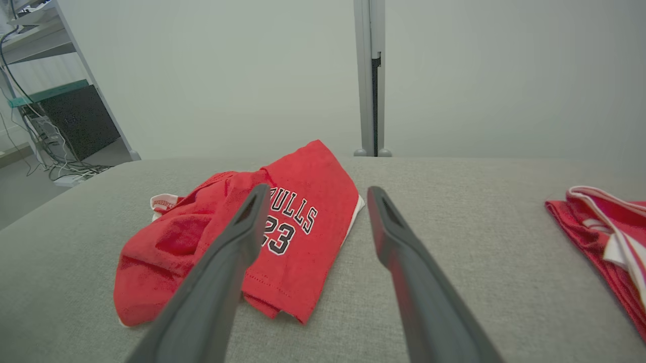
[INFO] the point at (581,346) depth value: 15.6 centimeters
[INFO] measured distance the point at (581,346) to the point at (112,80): 126.2 centimeters
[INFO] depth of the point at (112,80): 86.4 centimeters
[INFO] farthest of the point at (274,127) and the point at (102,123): the point at (102,123)
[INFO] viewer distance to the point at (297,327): 19.3 centimeters
